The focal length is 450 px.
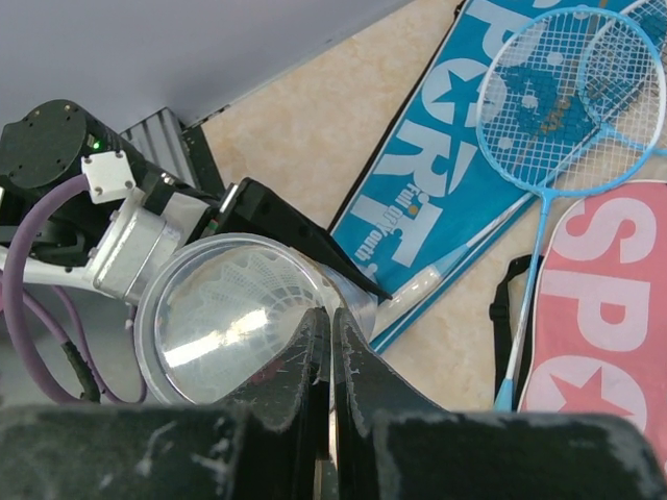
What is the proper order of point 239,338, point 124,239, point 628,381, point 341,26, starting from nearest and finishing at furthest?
1. point 239,338
2. point 124,239
3. point 628,381
4. point 341,26

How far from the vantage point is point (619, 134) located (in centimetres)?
50.0

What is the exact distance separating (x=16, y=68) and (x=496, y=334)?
67.3 centimetres

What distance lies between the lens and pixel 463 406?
18.88 inches

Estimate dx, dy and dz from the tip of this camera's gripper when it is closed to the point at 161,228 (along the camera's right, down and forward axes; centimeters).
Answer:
(-7.8, -3.1, 5.8)

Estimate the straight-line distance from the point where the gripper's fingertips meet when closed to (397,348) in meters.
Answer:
0.39

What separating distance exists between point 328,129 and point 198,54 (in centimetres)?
23.0

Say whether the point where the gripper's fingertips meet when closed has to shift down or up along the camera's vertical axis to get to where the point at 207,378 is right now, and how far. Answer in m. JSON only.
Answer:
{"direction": "down", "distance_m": 0.022}

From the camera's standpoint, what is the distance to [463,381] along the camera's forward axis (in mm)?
487

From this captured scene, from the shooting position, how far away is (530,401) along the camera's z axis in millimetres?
444

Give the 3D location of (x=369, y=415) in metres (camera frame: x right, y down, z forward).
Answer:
(0.005, 0.024, 0.066)

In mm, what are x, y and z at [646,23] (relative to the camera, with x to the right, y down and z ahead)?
(374, -270, 525)

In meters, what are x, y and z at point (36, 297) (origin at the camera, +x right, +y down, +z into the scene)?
(-0.446, 0.071, 0.681)

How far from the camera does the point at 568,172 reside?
50.7 centimetres

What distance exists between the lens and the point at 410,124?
0.58 metres

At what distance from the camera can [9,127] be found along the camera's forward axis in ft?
0.87

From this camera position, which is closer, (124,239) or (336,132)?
(124,239)

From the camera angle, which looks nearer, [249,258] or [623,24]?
[249,258]

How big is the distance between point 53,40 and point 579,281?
68.3cm

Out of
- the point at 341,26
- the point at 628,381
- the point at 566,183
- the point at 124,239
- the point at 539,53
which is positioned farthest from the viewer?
the point at 341,26

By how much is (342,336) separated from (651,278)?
1.505ft

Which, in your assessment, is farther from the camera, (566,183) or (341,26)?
(341,26)

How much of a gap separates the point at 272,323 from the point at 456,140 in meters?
0.46

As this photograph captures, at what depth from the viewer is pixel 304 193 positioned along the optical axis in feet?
2.00

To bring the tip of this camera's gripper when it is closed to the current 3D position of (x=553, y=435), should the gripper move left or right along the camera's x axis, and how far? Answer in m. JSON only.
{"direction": "right", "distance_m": 0.016}

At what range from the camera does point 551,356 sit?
1.469 ft

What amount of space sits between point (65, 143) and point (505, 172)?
1.439ft
